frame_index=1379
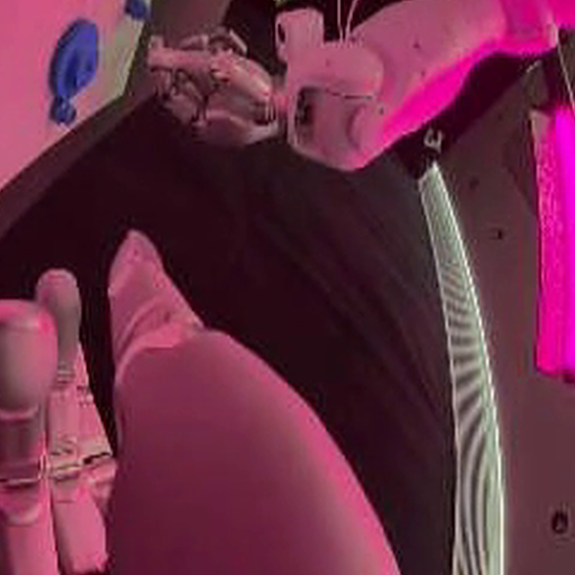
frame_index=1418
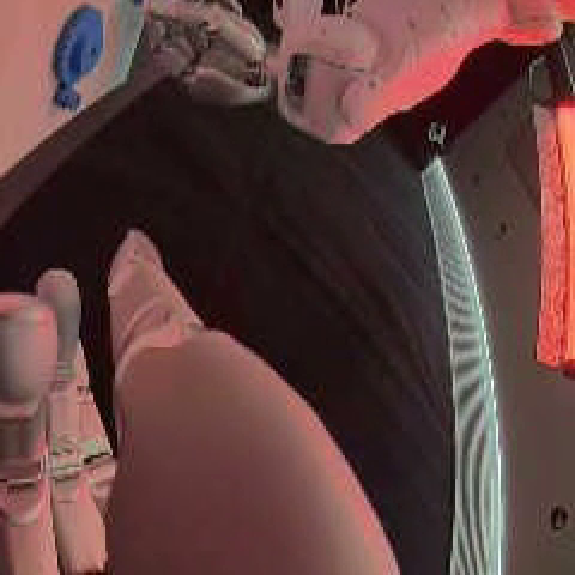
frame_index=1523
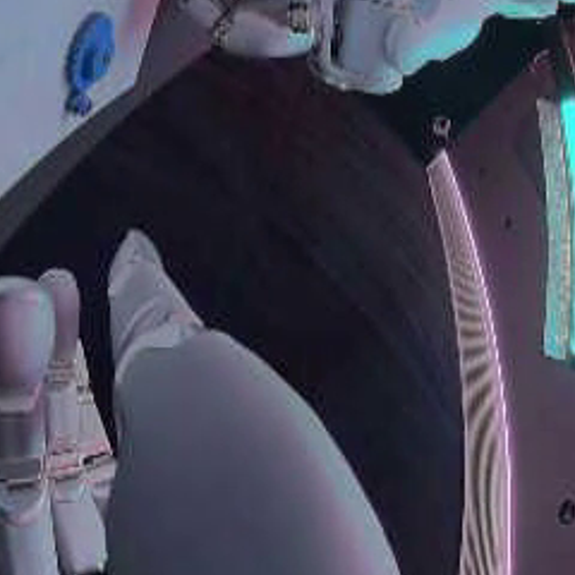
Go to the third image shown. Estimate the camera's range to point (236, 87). Somewhere near 1.45 m.
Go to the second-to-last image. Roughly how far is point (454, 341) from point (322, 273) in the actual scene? 1.14 m or so.
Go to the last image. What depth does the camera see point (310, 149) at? Depth: 1.58 m.
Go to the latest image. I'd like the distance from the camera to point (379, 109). Close to 3.02 m.
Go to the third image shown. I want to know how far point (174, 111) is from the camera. Maybe 1.09 m.
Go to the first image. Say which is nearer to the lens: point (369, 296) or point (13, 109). I'd say point (13, 109).
